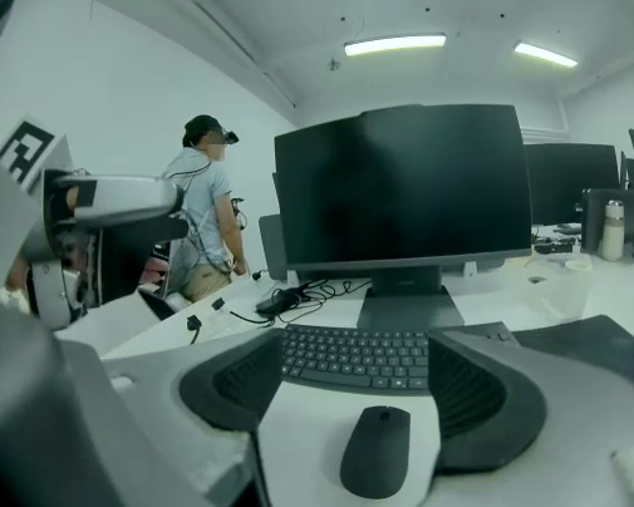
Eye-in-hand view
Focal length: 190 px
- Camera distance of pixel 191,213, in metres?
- 0.776 m
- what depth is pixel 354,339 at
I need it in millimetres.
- 313 mm
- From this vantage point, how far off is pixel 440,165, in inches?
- 11.1 in
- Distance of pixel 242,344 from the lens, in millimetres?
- 71 mm
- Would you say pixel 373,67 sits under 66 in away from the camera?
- Nope
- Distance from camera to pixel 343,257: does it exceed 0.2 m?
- Yep
